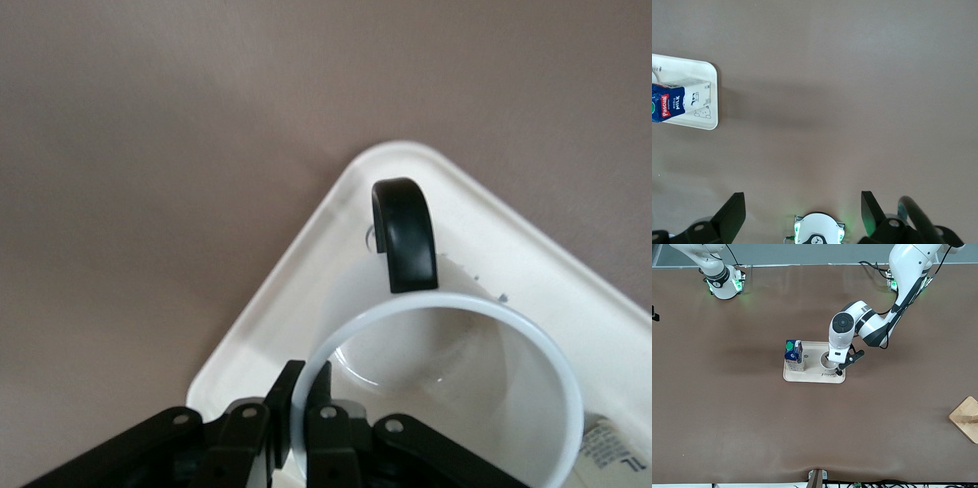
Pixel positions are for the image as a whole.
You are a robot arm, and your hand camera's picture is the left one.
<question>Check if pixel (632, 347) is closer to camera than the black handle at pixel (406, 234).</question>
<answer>Nope.</answer>
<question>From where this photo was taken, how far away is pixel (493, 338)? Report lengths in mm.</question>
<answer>179 millimetres.</answer>
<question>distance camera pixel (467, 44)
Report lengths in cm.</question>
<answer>19.9 centimetres.</answer>
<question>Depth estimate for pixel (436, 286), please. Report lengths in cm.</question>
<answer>12.4 centimetres.</answer>
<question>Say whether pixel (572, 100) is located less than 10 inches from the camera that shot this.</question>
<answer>Yep.</answer>
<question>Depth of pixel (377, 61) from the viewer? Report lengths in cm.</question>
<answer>20.4 centimetres.</answer>
